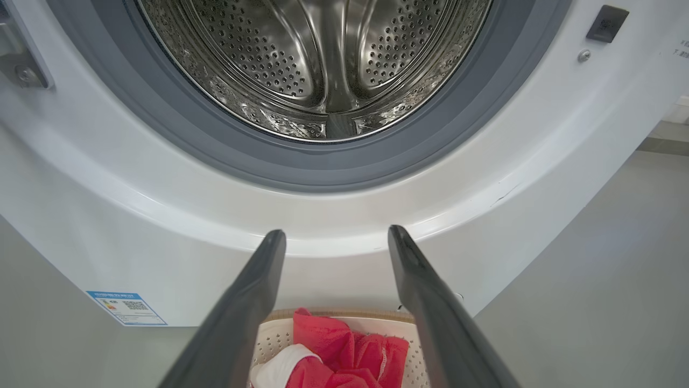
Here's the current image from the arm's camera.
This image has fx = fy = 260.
The camera is separated from point (202, 149) by 8.1 inches.
Of point (153, 255) and point (623, 244), the shallower in depth is point (153, 255).
Point (547, 258) lies at roughly 22.5 inches from the camera.
Point (547, 258) and point (590, 21) sit about 22.1 inches from each other.
